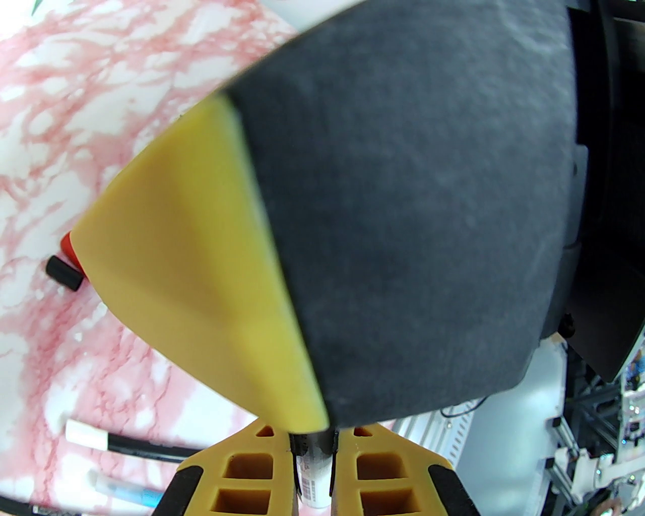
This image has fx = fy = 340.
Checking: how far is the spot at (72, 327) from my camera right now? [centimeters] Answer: Roughly 19.4 cm.
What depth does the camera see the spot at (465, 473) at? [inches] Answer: Approximately 14.0 in.
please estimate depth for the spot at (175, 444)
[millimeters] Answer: Roughly 206 mm from the viewpoint.
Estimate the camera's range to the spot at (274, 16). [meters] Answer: I'd estimate 0.503 m.
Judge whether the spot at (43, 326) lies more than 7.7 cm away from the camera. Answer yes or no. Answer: Yes
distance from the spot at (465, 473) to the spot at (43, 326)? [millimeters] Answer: roughly 501 mm
